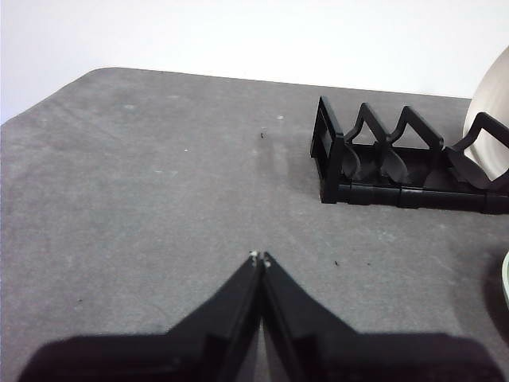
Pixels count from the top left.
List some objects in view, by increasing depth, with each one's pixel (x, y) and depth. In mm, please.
- black dish rack: [438, 176], 441 mm
- white plate: [491, 95], 450 mm

